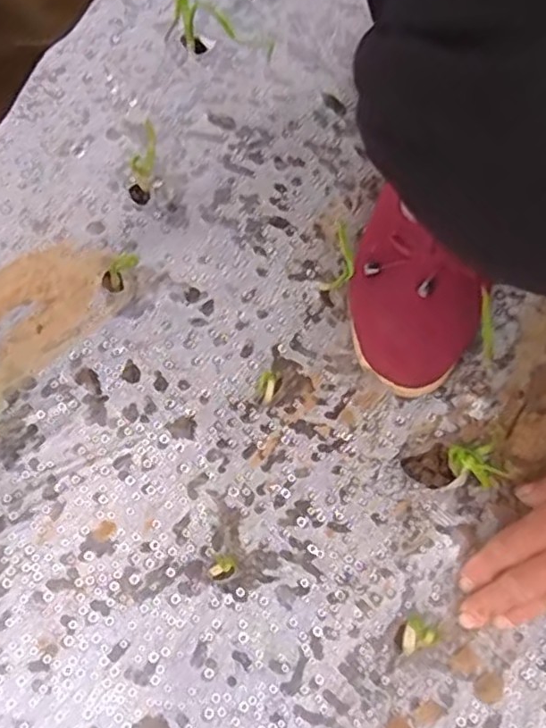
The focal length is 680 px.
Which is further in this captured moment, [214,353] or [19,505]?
[214,353]

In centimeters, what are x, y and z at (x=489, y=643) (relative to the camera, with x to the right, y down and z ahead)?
(13.0, 16.9, 40.9)

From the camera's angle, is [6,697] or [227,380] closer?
[6,697]

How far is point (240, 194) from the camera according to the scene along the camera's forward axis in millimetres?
484

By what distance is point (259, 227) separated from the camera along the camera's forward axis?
1.581ft

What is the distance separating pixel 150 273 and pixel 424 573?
10.20 inches

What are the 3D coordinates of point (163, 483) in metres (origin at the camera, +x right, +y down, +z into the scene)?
(-0.066, 0.073, 0.405)

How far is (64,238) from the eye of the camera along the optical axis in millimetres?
457

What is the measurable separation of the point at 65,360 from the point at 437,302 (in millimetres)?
245

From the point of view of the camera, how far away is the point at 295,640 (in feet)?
1.244

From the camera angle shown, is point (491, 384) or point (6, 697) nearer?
point (6, 697)

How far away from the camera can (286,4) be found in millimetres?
540

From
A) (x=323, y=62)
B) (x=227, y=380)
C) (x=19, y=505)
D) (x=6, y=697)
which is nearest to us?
(x=6, y=697)

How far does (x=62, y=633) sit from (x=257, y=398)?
183mm

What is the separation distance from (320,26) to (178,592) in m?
0.430

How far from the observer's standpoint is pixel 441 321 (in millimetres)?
457

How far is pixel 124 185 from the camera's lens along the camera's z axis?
0.470 meters

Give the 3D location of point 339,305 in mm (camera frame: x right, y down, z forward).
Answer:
(46, -41, 487)

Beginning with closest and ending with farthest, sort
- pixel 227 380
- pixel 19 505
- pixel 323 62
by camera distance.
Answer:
pixel 19 505 < pixel 227 380 < pixel 323 62

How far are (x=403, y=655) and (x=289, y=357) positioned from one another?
0.197m

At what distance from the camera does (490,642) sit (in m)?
0.409

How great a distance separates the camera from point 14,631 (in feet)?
1.192

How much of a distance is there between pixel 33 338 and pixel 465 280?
285mm
